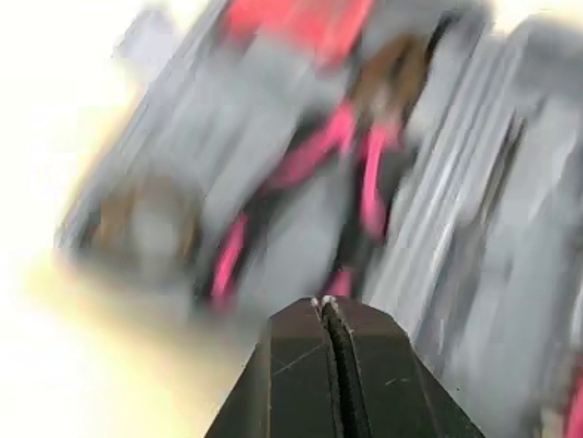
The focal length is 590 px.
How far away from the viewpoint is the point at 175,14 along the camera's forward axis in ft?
0.947

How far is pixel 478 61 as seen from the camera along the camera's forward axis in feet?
0.862

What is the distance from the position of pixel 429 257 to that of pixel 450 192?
0.097ft

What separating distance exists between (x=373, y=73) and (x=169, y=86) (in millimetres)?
86

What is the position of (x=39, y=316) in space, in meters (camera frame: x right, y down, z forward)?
(-0.096, 0.037, 0.219)

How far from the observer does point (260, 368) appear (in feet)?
0.238

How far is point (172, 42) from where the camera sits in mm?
282

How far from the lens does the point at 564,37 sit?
0.884ft

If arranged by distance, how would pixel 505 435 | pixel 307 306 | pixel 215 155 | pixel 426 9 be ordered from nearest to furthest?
pixel 307 306
pixel 505 435
pixel 215 155
pixel 426 9

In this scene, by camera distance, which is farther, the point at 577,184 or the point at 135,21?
the point at 135,21

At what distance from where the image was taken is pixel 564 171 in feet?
0.801

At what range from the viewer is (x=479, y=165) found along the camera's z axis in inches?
9.48

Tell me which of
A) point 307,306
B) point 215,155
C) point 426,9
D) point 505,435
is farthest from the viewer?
point 426,9

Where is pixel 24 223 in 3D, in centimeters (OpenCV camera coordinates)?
(-10.9, 0.2, 23.6)

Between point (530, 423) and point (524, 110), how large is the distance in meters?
0.130

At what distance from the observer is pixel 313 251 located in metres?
0.223

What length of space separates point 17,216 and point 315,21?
15.0 centimetres

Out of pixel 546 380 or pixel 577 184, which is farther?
pixel 577 184

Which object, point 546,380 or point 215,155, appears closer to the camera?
point 546,380

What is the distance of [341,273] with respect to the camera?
218 millimetres

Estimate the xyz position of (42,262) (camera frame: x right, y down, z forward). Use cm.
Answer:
(-9.9, 1.7, 22.9)

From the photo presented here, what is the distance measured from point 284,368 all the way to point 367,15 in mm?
230

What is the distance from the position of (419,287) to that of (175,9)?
0.584 feet
